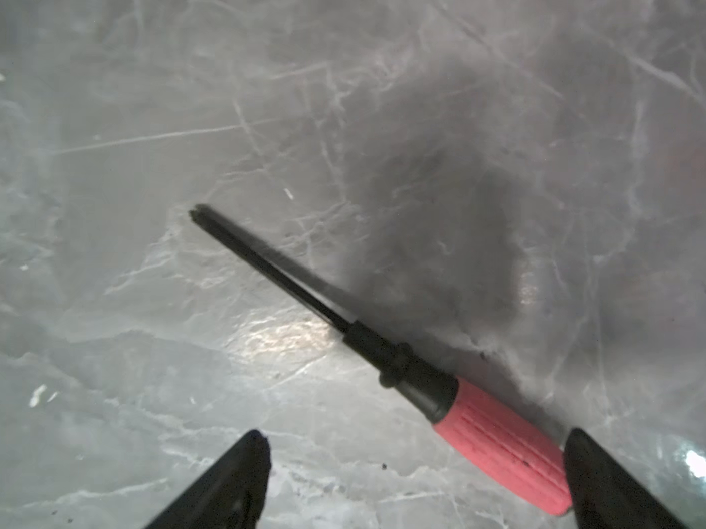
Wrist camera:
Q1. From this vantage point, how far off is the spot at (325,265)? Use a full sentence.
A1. The distance from the camera to the spot at (325,265) is 0.121 m.

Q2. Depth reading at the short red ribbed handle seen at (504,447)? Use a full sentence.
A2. As far as I can tell, the short red ribbed handle seen at (504,447) is 0.106 m from the camera.

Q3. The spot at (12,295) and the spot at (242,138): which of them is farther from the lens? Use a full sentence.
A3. In terms of distance to the camera, between the spot at (12,295) and the spot at (242,138) the larger belongs to the spot at (12,295).

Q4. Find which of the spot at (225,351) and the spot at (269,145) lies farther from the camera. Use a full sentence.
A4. Out of the spot at (225,351) and the spot at (269,145), the one further from the camera is the spot at (225,351).

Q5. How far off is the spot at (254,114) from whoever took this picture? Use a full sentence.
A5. The camera sees the spot at (254,114) at a depth of 0.111 m.

